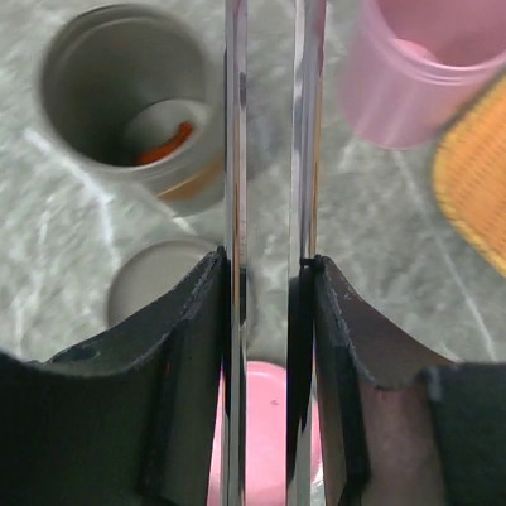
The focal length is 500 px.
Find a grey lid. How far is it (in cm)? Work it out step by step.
Position in the image: (155, 269)
Edges: (107, 301), (203, 240)
Size in pixels = sqrt((203 - 107)^2 + (301 - 240)^2) = 114 px
Real size ≈ 8.7 cm
Distance = focal length * real size / size in pixels = 500 * 8.7 / 114 = 38.2 cm
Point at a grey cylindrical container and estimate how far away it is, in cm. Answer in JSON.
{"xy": [126, 73], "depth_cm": 34.4}
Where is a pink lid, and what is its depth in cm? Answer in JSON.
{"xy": [264, 376], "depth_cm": 39.1}
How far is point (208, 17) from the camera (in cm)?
45.9
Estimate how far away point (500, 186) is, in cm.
42.5
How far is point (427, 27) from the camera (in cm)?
40.2
